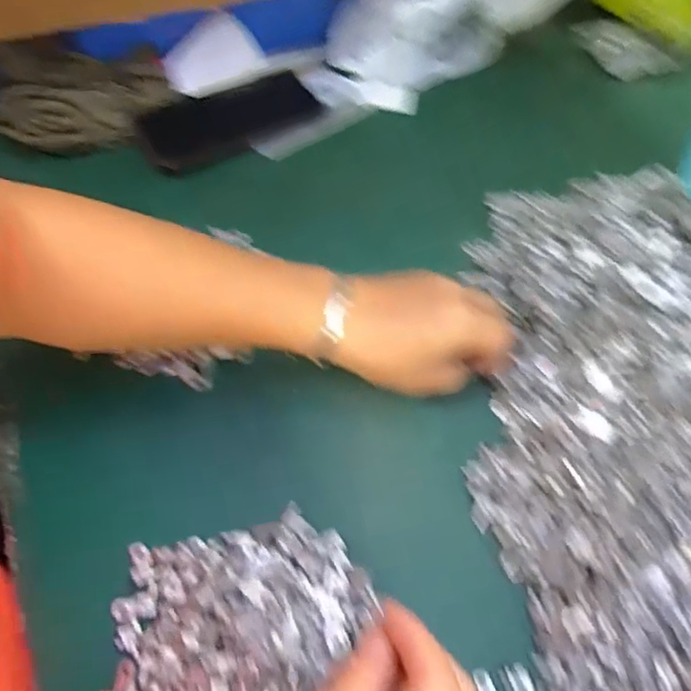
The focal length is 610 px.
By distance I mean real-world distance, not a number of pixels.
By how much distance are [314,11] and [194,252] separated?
0.34m

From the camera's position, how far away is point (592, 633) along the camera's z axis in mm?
304

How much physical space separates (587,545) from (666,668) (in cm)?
6.0

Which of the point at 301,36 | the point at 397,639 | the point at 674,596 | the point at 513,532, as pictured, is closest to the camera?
the point at 397,639

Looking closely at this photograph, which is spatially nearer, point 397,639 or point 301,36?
point 397,639

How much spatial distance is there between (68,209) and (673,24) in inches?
24.91

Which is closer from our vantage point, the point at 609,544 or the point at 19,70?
the point at 609,544

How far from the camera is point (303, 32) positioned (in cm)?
58.2

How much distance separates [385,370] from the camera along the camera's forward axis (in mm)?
358

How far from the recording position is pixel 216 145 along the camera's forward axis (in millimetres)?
515

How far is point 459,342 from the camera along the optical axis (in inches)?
14.01

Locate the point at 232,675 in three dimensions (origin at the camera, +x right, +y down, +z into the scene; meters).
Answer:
(-0.053, 0.155, 0.285)

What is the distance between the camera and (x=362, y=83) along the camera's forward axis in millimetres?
618

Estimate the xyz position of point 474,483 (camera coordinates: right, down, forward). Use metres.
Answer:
(0.078, 0.083, 0.368)

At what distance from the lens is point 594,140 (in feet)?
2.07

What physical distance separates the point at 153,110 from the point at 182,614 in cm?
42.3

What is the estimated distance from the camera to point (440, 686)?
23.1 cm

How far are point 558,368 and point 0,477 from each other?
0.35 m

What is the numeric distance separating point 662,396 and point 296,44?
0.47 m

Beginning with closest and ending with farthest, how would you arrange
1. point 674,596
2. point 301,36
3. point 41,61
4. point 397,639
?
point 397,639 < point 674,596 < point 41,61 < point 301,36

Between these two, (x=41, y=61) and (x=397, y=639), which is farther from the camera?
(x=41, y=61)

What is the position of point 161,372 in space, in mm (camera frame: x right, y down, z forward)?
(-124, 18, 409)

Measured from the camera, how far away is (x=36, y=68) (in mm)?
524
